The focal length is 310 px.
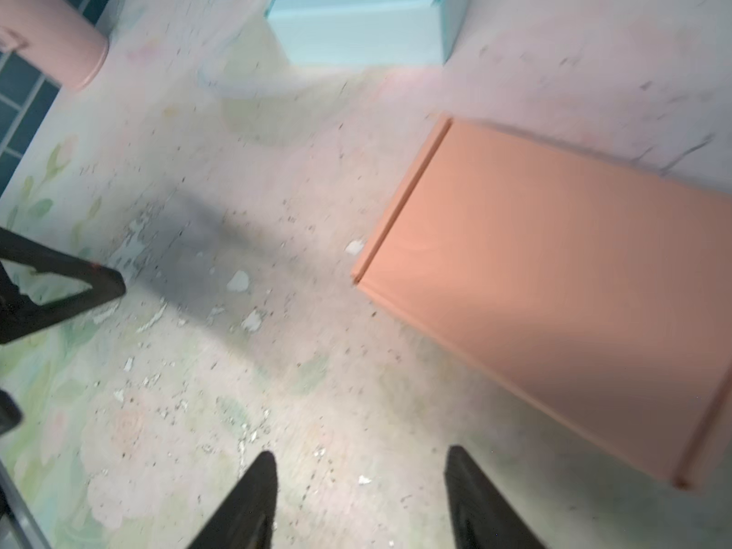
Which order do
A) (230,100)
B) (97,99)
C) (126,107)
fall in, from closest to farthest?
(230,100) → (126,107) → (97,99)

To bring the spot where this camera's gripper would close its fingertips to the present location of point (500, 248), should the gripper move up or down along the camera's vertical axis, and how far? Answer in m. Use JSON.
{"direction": "up", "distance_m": 0.065}

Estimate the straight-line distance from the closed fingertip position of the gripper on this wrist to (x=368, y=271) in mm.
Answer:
93

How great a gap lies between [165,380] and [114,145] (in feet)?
0.962

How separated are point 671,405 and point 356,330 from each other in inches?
5.81

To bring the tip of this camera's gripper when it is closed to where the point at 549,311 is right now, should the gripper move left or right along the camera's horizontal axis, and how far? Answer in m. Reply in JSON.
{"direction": "right", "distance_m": 0.082}

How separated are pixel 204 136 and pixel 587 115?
323 millimetres

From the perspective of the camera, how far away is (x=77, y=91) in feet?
1.455

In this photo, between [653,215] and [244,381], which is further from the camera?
[244,381]

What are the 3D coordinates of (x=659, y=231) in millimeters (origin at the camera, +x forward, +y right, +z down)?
(131, 120, -16)

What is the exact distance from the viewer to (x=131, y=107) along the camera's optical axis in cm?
37.9

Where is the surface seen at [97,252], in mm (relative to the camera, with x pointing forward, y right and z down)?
(323, -287, -22)

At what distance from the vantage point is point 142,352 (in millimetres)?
262

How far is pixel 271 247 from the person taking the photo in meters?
0.245

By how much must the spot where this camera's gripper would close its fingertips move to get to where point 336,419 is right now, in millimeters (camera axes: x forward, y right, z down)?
(99, -15, 31)

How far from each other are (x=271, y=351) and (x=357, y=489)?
0.331 feet

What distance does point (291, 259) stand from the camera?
0.236 meters

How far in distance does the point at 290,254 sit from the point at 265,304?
40 millimetres

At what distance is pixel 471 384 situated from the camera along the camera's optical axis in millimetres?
172

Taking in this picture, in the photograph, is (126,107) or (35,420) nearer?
(35,420)

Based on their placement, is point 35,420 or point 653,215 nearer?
point 653,215

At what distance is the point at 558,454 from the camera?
0.496 ft

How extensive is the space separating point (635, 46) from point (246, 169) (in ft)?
0.930

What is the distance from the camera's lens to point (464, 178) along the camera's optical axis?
0.540ft

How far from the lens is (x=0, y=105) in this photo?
465 mm

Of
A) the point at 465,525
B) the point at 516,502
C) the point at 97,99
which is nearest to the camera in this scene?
the point at 465,525

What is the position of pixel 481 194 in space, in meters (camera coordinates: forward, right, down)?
(0.160, 0.058, -0.037)
